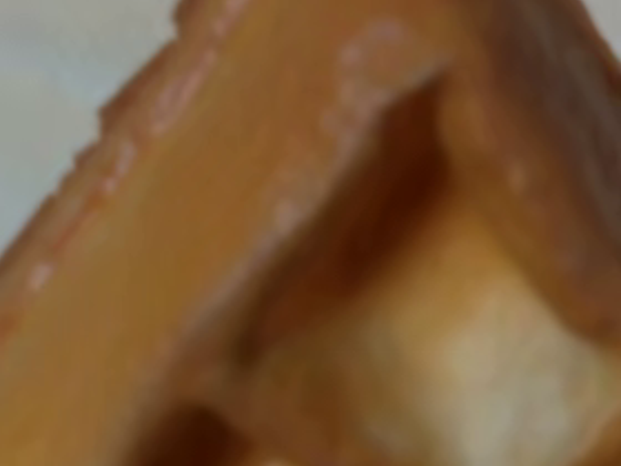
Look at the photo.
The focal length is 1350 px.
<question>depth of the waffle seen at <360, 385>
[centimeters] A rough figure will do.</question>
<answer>8 centimeters.</answer>
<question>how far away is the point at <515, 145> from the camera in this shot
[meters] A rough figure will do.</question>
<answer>Approximately 0.08 meters.</answer>
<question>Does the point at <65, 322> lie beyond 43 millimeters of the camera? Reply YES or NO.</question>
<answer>YES</answer>
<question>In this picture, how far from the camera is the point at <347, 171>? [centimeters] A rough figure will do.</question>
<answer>Roughly 7 centimeters from the viewpoint.</answer>
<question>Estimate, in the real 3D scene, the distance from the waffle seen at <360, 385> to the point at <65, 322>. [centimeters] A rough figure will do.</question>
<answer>My estimate is 2 centimeters.</answer>
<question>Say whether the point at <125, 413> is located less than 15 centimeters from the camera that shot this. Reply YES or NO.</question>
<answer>YES</answer>
